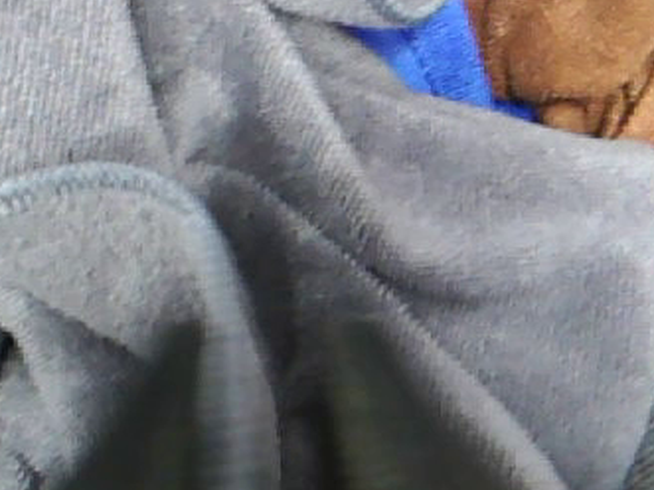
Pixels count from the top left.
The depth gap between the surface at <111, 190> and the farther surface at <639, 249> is 44 millimetres.
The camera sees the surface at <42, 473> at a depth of 188 millimetres.
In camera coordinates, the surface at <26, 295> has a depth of 160 millimetres.
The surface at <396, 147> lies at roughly 186 millimetres from the camera.
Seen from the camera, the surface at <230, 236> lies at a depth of 184 millimetres.
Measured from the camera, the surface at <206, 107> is 176 millimetres away.
